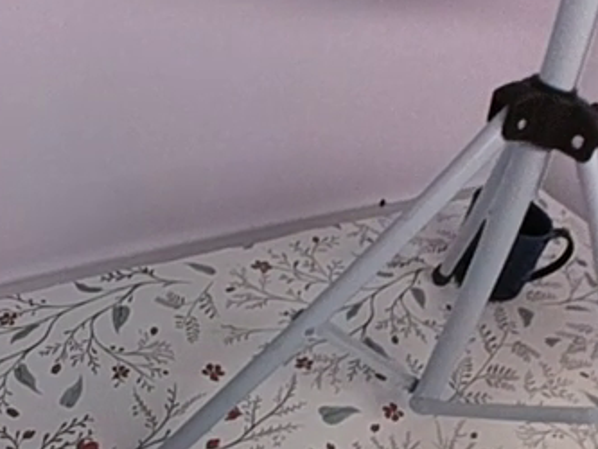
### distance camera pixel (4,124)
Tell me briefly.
Roughly 431 mm.

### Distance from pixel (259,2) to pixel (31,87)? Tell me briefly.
roughly 206 mm

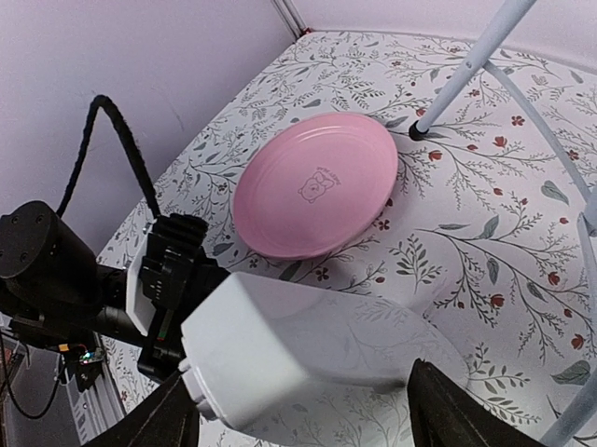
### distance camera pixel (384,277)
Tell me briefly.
Roughly 272 mm.

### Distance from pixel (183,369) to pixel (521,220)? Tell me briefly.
roughly 278 mm

